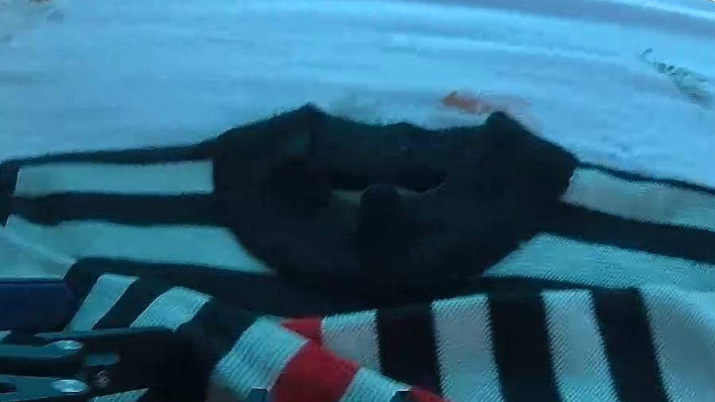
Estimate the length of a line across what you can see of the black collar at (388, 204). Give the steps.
Real span ~ 14.3 cm
Edges: (216, 199), (550, 210)
Apparent span = sqrt((550 - 216)**2 + (210 - 199)**2) = 334 px
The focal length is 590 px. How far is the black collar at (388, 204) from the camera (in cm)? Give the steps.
Distance = focal length * real span / apparent span = 590 * 14.3 / 334 = 25.3 cm
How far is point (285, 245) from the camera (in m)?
0.234
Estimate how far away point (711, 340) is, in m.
0.169
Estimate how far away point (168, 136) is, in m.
0.297
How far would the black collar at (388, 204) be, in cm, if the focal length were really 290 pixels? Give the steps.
Distance = focal length * real span / apparent span = 290 * 14.3 / 334 = 12.4 cm
